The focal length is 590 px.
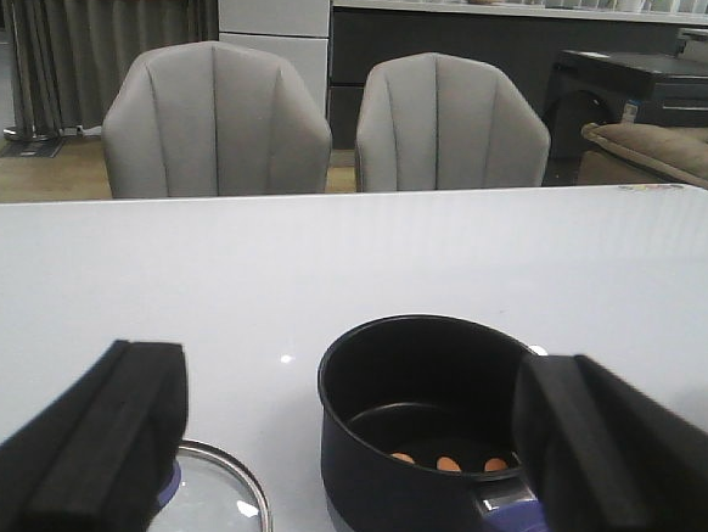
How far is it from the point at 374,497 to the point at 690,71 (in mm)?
2050

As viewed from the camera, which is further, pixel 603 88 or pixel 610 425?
pixel 603 88

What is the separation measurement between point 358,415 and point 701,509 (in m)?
0.423

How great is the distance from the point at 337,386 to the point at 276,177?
37.29 inches

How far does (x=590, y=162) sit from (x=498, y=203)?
3.380 ft

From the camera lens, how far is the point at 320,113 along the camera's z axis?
4.261 ft

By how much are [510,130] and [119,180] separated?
868 mm

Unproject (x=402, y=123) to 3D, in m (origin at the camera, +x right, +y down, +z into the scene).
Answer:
(0.111, -0.330, 1.372)

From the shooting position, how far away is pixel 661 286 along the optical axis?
29.13 inches

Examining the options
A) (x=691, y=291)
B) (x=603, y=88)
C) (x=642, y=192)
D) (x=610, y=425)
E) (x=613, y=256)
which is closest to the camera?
(x=610, y=425)

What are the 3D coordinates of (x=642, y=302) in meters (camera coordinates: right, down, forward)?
(0.336, 0.042, 0.699)

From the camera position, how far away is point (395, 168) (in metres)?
1.373

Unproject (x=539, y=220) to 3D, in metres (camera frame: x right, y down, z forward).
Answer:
(0.282, -0.069, 0.908)

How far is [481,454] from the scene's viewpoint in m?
0.458

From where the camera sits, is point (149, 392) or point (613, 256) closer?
point (149, 392)

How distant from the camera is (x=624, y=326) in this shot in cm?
65.0

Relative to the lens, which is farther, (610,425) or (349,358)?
(349,358)

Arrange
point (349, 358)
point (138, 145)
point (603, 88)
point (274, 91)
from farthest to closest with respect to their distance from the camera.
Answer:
1. point (603, 88)
2. point (274, 91)
3. point (138, 145)
4. point (349, 358)

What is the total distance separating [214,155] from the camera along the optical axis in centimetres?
133.5

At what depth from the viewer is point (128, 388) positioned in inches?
3.56

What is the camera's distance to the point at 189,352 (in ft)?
1.841

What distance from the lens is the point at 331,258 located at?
75.5 cm

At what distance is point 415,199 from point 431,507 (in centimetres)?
66.4
